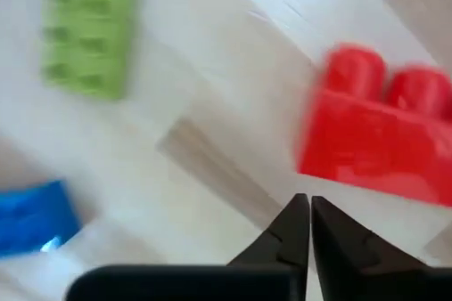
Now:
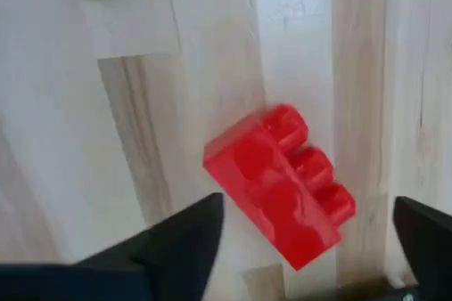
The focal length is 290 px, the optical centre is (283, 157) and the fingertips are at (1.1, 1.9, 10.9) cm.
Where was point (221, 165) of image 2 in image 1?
[315, 158]
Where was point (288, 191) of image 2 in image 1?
[411, 133]
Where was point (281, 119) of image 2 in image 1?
[341, 69]
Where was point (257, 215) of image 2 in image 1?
[395, 185]
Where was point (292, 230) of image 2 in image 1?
[450, 173]
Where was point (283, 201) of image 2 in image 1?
[414, 148]
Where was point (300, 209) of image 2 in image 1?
[442, 143]
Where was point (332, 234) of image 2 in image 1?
out of view
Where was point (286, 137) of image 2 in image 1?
[360, 81]
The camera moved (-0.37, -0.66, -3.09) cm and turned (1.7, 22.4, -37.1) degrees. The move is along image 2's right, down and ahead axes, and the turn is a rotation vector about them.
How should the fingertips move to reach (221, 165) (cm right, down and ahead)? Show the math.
Same point in image 1: (315, 158)
Lens distortion: small
With the camera's turn undone = (315, 158) rotated by (-1.7, -22.4, 37.1) degrees = (197, 149)
Parallax in x = 197 − 221 = -24 px
Pixels from centre = 197 − 283 = -86 px
Depth = (focal length × move right − pixels from centre × move ahead) ÷ parallax = (290 × (-0.37) − (-86) × (-3.09)) ÷ (-24) = (-107.3 − 265.74) ÷ (-24) = -373.04 ÷ (-24) = 15.5 cm
Right of the camera = (x − centre x) × depth ÷ focal length = (221 − 283) × 15.5 ÷ 290 = -3.3 cm
Down from the camera = (y − centre y) × depth ÷ focal length = (165 − 157) × 15.5 ÷ 290 = 0.4 cm
From the fingertips = (right, down, depth) − fingertips = (-3.3, 0.4, 15.5) − (1.1, 1.9, 10.9) = (-4.4, -1.5, 4.6) cm
Between the fingers? no
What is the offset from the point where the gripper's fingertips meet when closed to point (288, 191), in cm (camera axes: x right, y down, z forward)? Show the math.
Same point in image 1: (411, 133)
Lens distortion: small
With the camera's turn undone = (411, 133) rotated by (-1.7, -22.4, 37.1) degrees = (284, 184)
Parallax in y = 184 − 191 = -7 px, too small to triangulate
Depth ≈ 16.0 cm
Right of the camera = (x − centre x) × depth ÷ focal length = (288 − 283) × 16.0 ÷ 290 = 0.3 cm
Down from the camera = (y − centre y) × depth ÷ focal length = (191 − 157) × 16.0 ÷ 290 = 1.9 cm
From the fingertips = (right, down, depth) − fingertips = (0.3, 1.9, 16.0) − (1.1, 1.9, 10.9) = (-0.8, 0.0, 5.1) cm
Between the fingers? no
